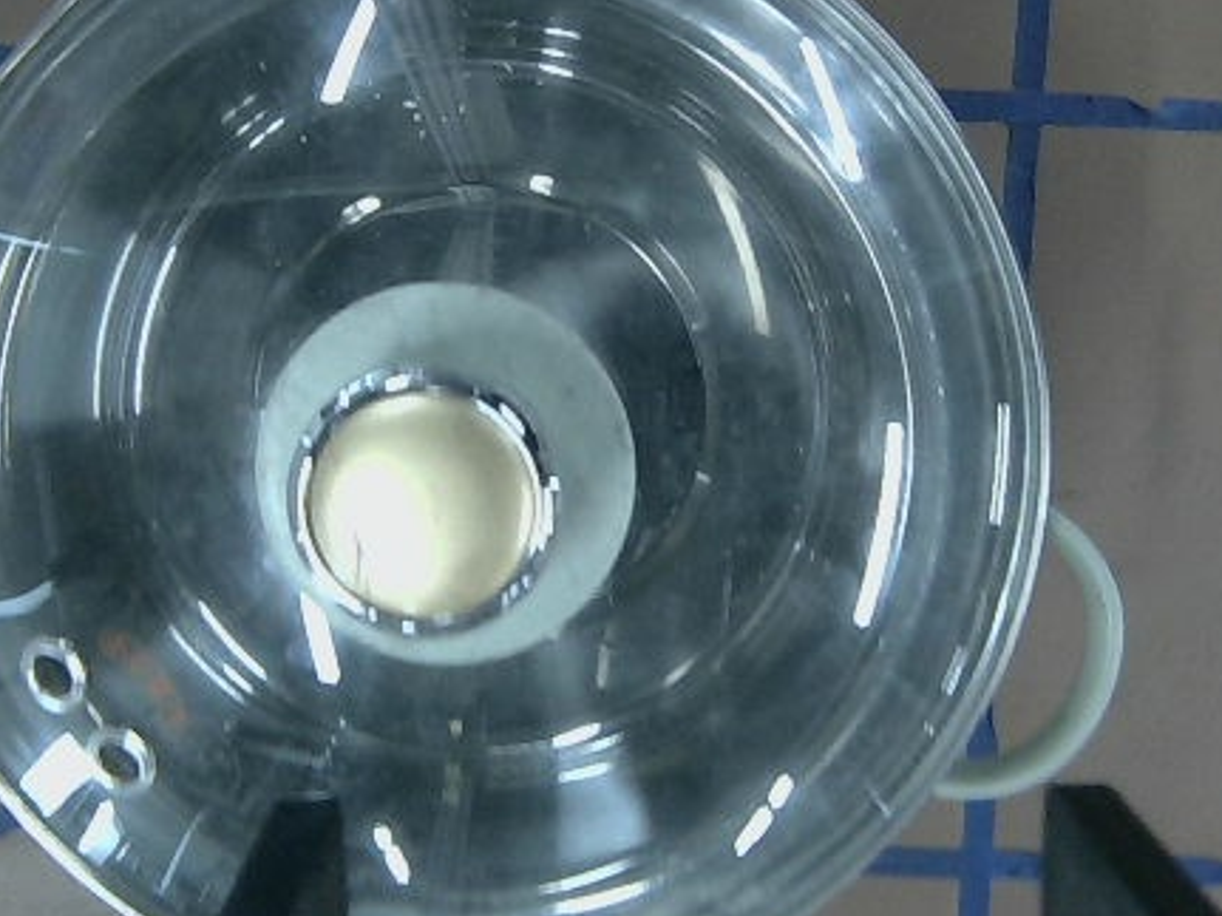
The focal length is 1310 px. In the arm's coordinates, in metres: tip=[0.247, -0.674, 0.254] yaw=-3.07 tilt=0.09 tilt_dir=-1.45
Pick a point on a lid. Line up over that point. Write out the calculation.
Lid: at (460, 378)
Spot straight below the gripper: (642, 572)
Offset right in the image ≈ -0.033 m
Offset up in the image ≈ 0.056 m
Image right, in the arm's axes = (cos(yaw), sin(yaw)) = (cos(-3.07), sin(-3.07)) = (-0.997, -0.072)
Image up, in the arm's axes = (-sin(yaw), cos(yaw)) = (0.072, -0.997)
Move = offset right × image right + offset up × image up = -0.033 × (-0.997, -0.072) + 0.056 × (0.072, -0.997) = (0.037, -0.053) m
New position = tip + move = (0.247, -0.674) + (0.037, -0.053) = (0.284, -0.727) m
Distance to move = √(0.037² + (-0.053)²) = 0.065 m
Lined up already (within 0.02 m)? 0.065 ≥ 0.02, so no
